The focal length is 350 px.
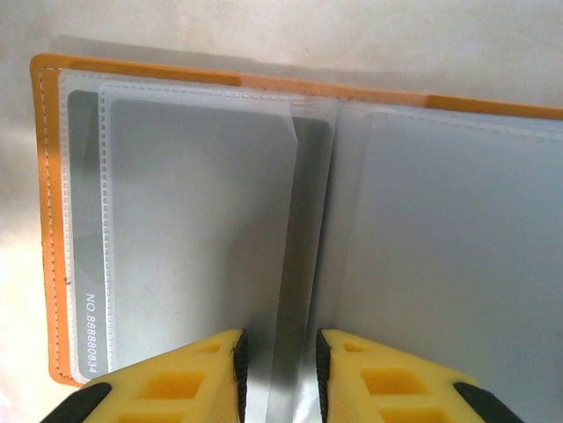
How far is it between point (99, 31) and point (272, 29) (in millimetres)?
50

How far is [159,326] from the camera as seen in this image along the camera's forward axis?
10.1 centimetres

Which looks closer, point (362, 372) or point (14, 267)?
point (362, 372)

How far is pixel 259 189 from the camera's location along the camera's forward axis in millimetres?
86

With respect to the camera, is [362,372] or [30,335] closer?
[362,372]

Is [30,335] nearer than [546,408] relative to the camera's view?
No

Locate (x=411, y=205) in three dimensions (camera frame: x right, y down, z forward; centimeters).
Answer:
(2.9, -0.2, 7.7)

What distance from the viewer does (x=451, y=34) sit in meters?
0.075

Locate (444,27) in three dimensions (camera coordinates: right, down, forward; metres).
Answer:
(0.036, -0.041, 0.075)

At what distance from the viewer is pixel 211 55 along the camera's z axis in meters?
0.088

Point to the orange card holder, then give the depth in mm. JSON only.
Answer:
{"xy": [48, 220], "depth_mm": 107}

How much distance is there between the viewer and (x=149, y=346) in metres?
0.104

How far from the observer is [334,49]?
0.266 feet

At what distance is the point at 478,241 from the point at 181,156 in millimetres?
72

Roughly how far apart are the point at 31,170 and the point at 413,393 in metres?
0.124

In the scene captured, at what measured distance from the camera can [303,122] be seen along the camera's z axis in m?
0.081

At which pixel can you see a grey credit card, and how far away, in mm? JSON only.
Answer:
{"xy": [88, 229], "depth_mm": 101}

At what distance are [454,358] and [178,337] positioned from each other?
0.241 feet

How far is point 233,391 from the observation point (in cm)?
7.5

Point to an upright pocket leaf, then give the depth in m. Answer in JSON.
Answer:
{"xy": [299, 265], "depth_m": 0.089}
